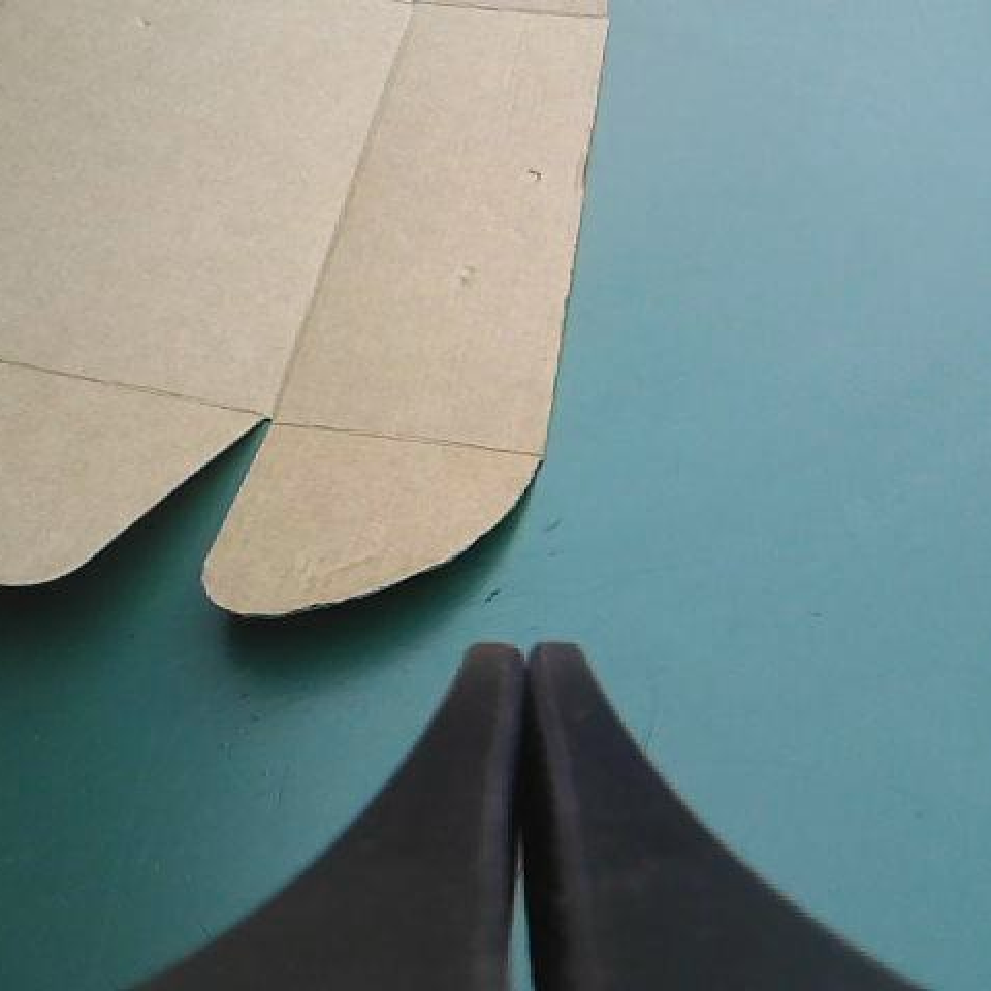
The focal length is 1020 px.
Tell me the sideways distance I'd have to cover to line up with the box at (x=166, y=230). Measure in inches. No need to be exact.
6 in to the left
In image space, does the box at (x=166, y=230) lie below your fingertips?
no
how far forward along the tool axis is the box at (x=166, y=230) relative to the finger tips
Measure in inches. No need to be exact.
about 13 in
